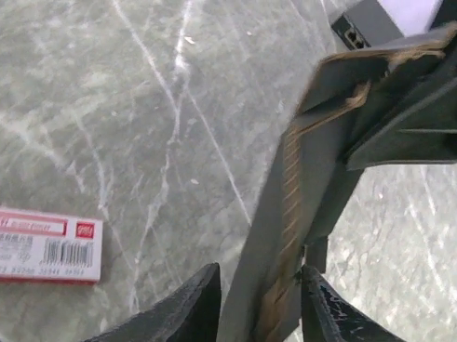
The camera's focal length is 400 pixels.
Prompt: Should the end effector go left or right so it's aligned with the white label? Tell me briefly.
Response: left

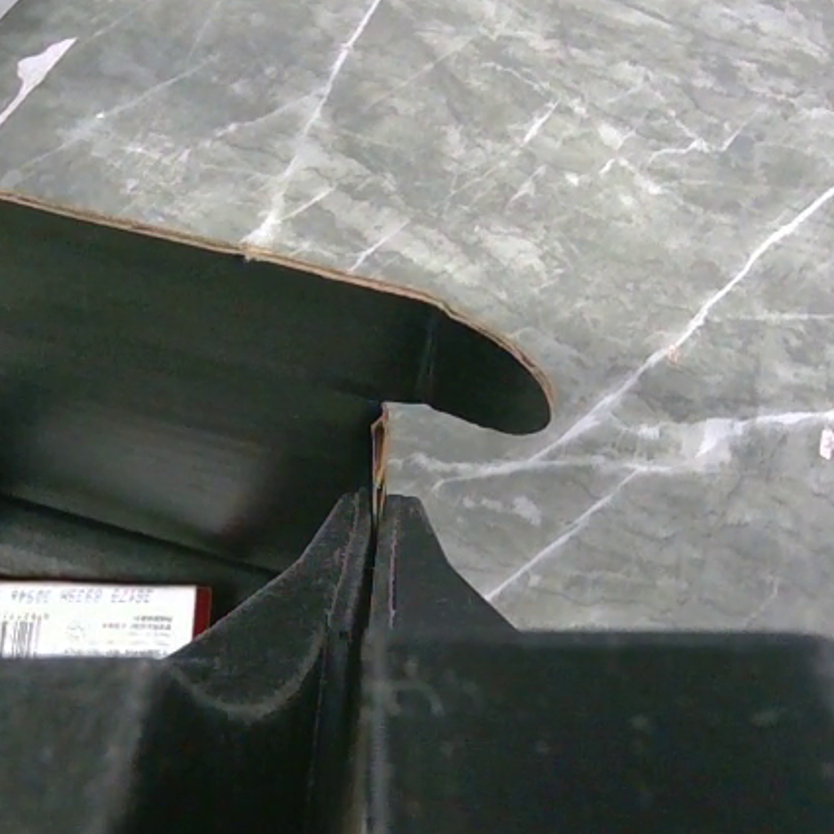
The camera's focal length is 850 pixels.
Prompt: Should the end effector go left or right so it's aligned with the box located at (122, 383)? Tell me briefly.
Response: left

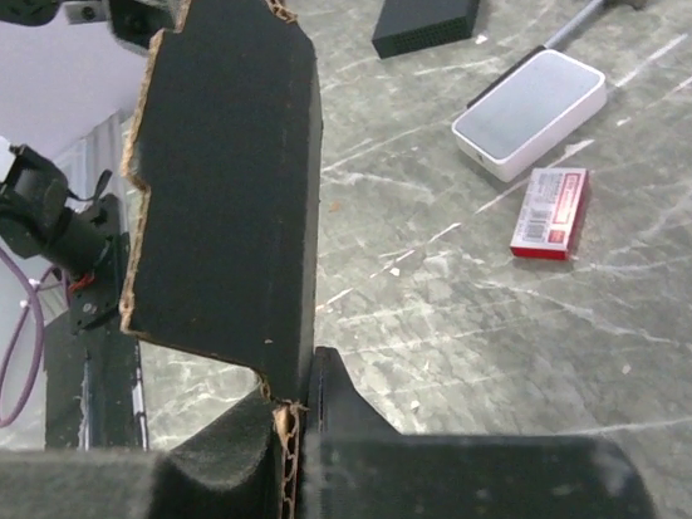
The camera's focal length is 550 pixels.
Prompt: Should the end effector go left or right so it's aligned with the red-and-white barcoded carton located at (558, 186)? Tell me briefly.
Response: right

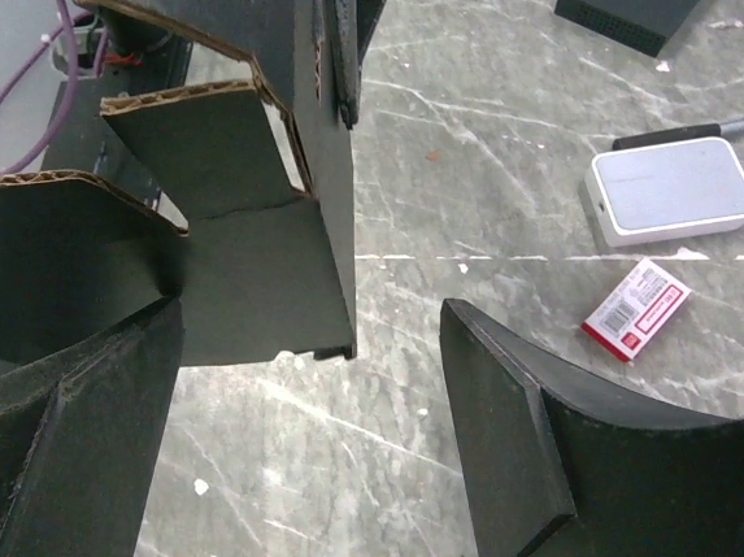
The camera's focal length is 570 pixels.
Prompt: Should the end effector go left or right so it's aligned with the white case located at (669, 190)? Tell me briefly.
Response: right

